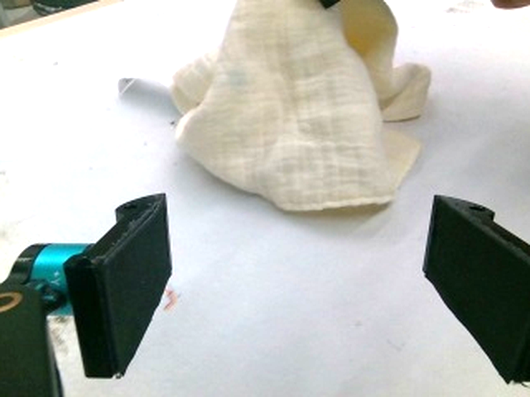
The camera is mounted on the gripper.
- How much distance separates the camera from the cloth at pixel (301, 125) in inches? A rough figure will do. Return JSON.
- {"estimate_in": 8}
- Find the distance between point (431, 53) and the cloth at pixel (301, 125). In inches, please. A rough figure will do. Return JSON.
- {"estimate_in": 8}
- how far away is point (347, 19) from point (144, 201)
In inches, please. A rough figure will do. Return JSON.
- {"estimate_in": 7}
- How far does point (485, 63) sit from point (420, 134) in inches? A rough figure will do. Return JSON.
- {"estimate_in": 5}
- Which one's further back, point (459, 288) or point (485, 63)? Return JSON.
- {"estimate": "point (485, 63)"}
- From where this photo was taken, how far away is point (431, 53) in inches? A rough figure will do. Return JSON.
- {"estimate_in": 13}
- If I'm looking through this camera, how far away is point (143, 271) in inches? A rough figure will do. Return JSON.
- {"estimate_in": 3}
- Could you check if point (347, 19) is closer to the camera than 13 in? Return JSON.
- {"estimate": true}
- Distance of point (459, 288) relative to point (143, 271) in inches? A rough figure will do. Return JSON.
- {"estimate_in": 3}
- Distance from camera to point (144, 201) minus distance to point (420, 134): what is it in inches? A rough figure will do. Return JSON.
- {"estimate_in": -6}
